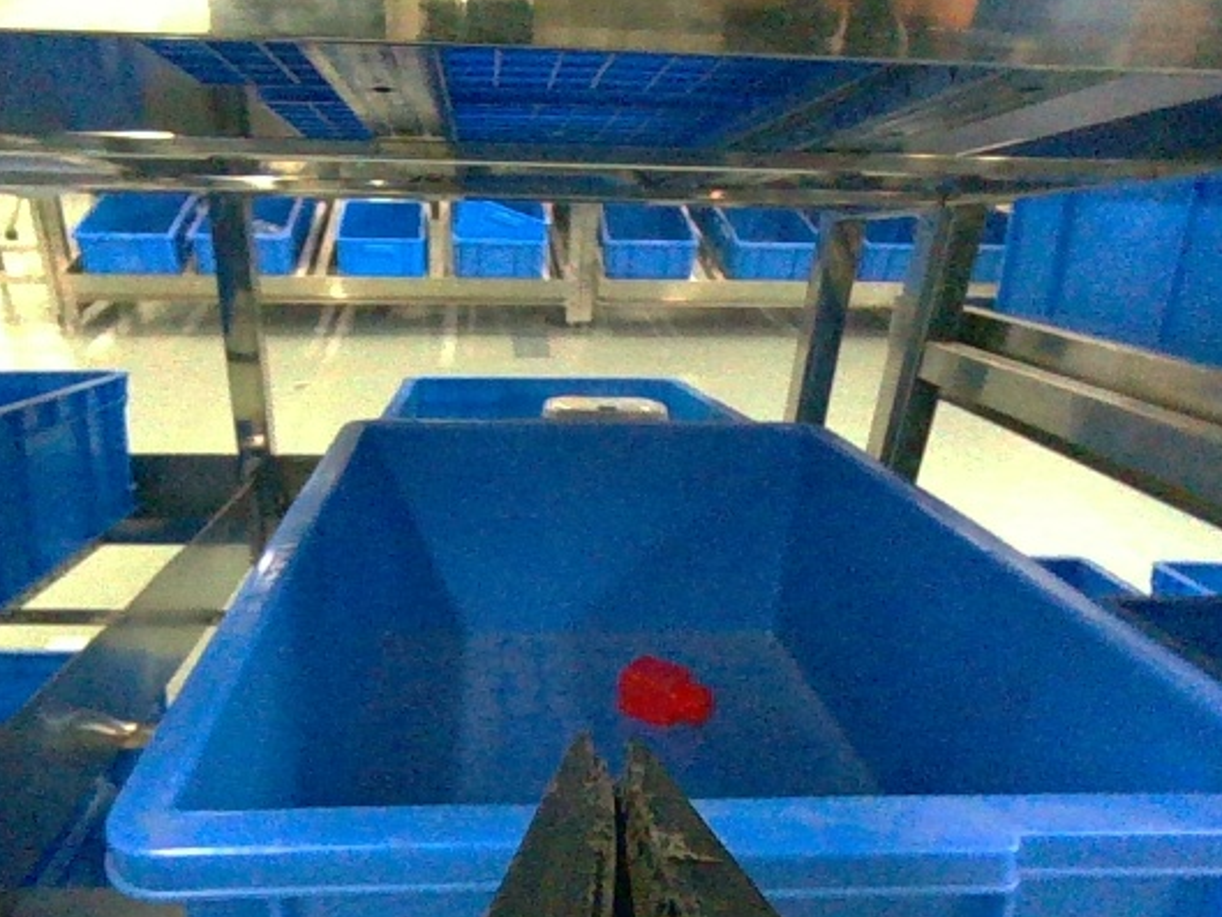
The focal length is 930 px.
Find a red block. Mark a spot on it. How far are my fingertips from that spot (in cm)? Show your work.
Where the fingertips would meet: at (603, 765), depth ~ 10.1 cm
Red block: at (664, 694), depth ~ 60.8 cm
Ahead = object depth - fingertip depth = 60.8 - 10.1 = 50.7 cm
Right of the fingertips ~ 8.5 cm
Down from the fingertips ~ 6.8 cm
Total distance = sqrt(ahead**2 + right**2 + down**2) = sqrt(50.7**2 + 8.5**2 + 6.8**2) = 51.9 cm
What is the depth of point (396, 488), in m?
0.69
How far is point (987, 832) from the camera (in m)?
0.24
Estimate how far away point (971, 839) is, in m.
0.24
